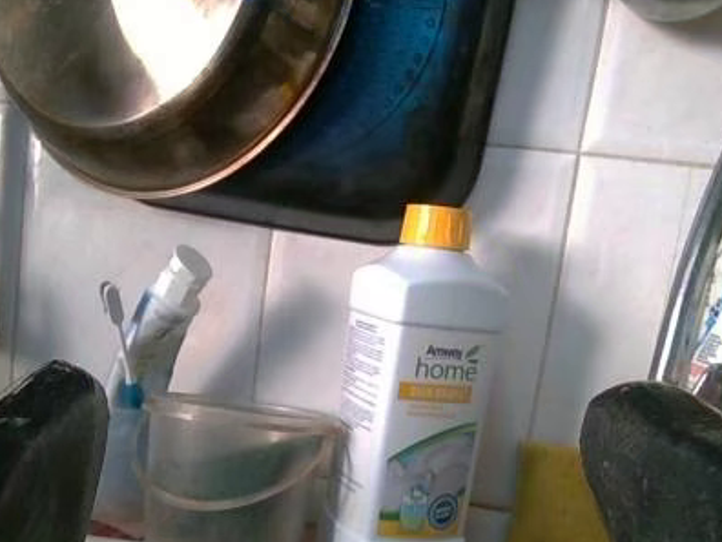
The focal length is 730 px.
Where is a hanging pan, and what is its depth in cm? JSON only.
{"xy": [163, 46], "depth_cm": 42.0}
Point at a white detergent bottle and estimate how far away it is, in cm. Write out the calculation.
Position in the image: (409, 407)
Edge pixels: (342, 395), (483, 412)
Apparent size = √((483 − 342)² + (412 − 395)²) = 142 px
Real size ≈ 8.3 cm
Depth = focal length × real size / apparent size = 730 × 8.3 / 142 = 42.7 cm
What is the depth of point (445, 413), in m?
0.414
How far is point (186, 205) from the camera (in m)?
0.505
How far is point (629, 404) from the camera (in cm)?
9.2
